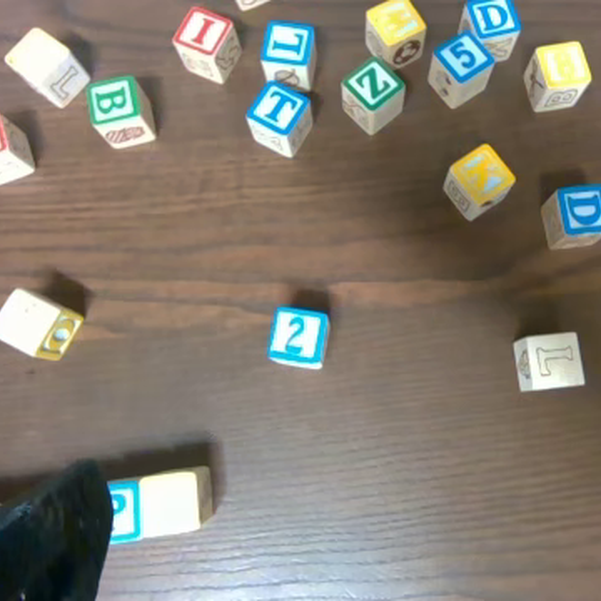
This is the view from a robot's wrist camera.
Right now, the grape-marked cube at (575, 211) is 271 mm from the gripper tips.
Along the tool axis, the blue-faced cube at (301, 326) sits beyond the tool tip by 200 mm.
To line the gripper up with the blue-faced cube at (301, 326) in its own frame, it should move 41 mm left and 70 mm down.
